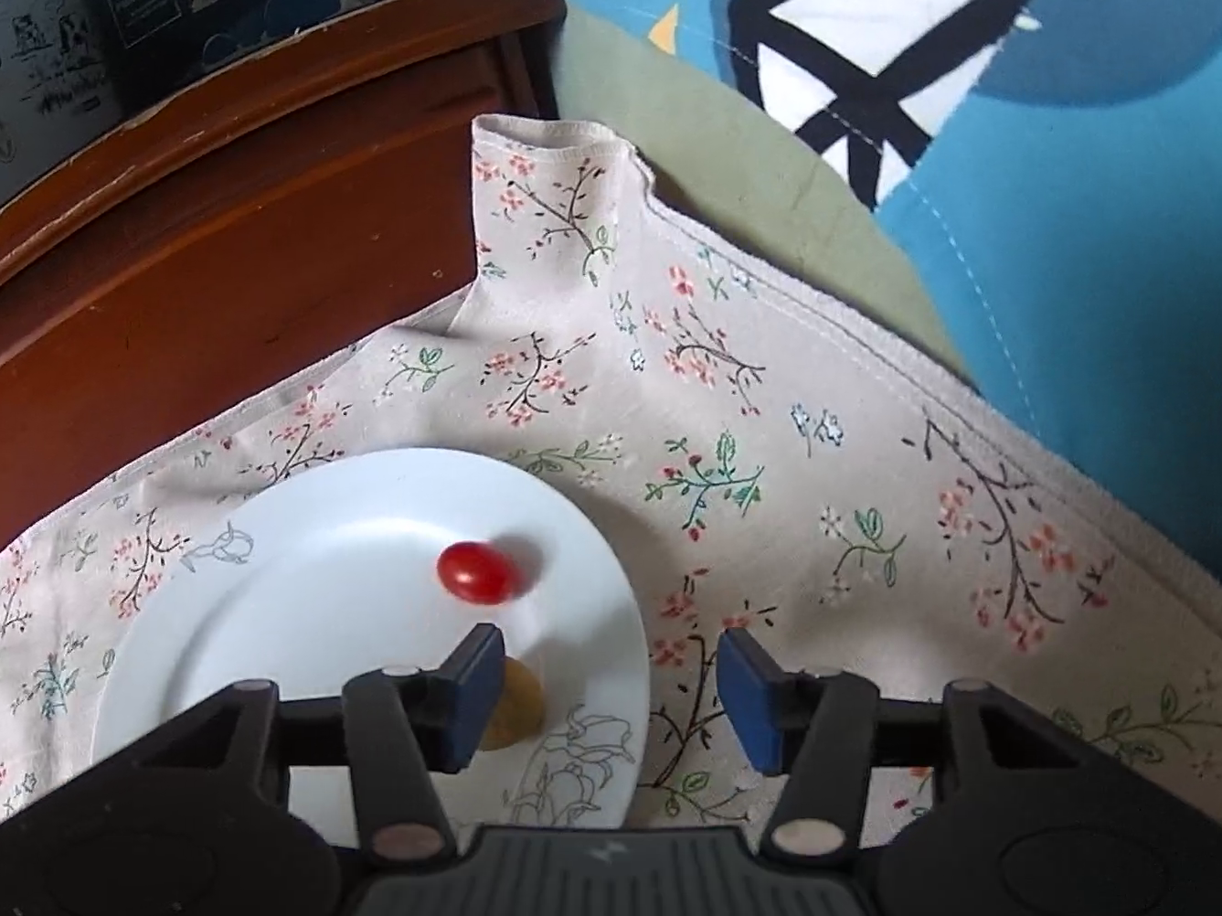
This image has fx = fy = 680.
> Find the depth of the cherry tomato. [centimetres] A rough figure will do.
21
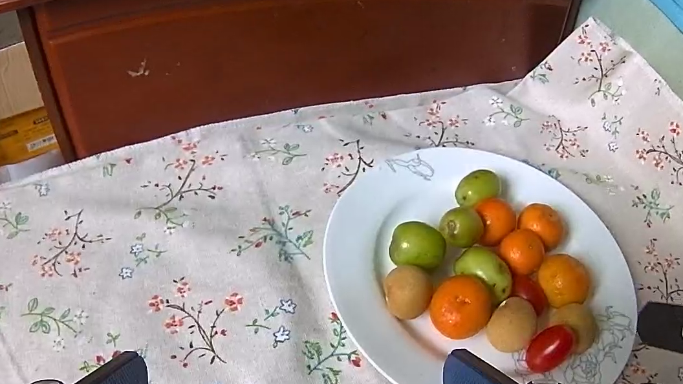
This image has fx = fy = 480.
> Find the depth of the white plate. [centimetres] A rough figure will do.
32
